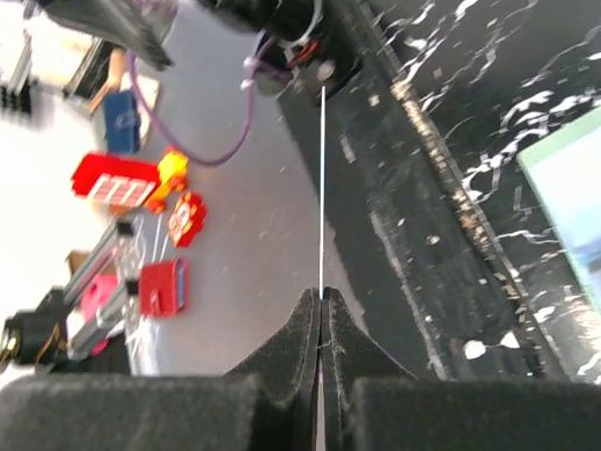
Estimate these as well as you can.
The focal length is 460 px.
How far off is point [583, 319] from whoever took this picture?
Somewhere near 11.0 inches.
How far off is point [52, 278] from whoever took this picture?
Somewhere near 90.6 inches.
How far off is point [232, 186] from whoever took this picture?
Somewhere near 22.7 inches.
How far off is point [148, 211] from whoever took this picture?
Somewhere near 28.9 inches.
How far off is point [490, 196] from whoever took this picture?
Somewhere near 13.2 inches.
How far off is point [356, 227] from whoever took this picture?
Somewhere near 16.7 inches.
